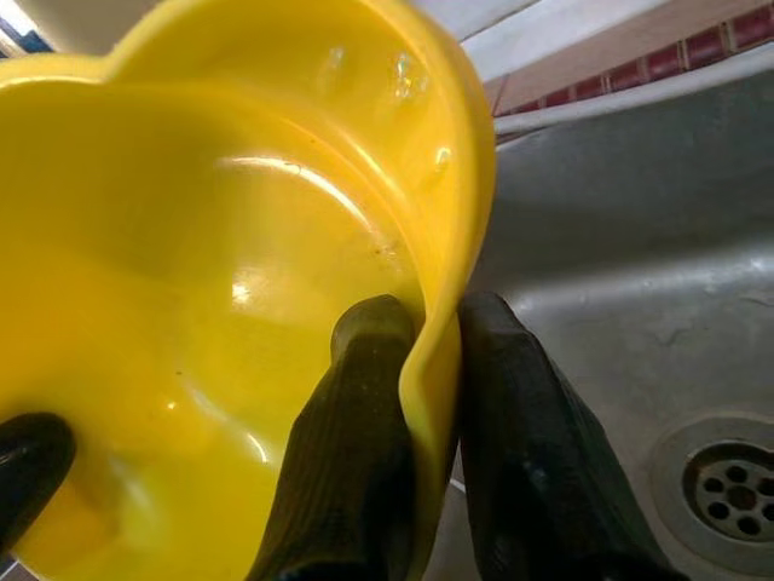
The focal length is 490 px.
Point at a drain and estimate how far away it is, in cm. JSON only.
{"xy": [727, 478], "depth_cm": 26.3}
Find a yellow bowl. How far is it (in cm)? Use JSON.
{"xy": [264, 166], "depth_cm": 10.5}
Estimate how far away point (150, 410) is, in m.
0.134
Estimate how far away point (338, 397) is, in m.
0.061
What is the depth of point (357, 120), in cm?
8.5
